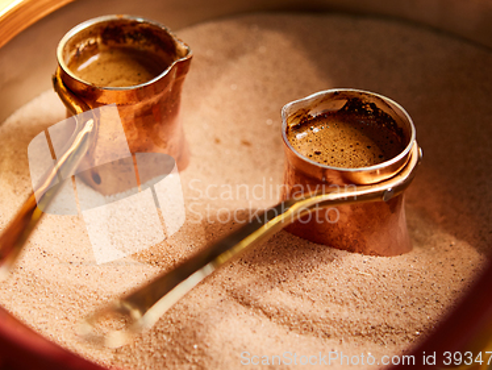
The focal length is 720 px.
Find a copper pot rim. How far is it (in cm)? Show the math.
Location: (125, 19)
Opposite edges: (57, 50), (191, 50)
Apparent span = 191 - 57 = 134 px
Physical span ~ 6.8 cm
Distance from the camera = focal length * physical span / apparent span = 720 * 6.8 / 134 = 36.5 cm
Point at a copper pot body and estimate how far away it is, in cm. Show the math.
Location: (133, 100)
Opposite edges: (120, 16), (128, 182)
Apparent span = sqrt((128 - 120)**2 + (182 - 16)**2) = 166 px
Physical span ~ 8.5 cm
Distance from the camera = focal length * physical span / apparent span = 720 * 8.5 / 166 = 36.9 cm
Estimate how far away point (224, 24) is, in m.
0.48
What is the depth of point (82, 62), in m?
0.38
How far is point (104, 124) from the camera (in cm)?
35.1
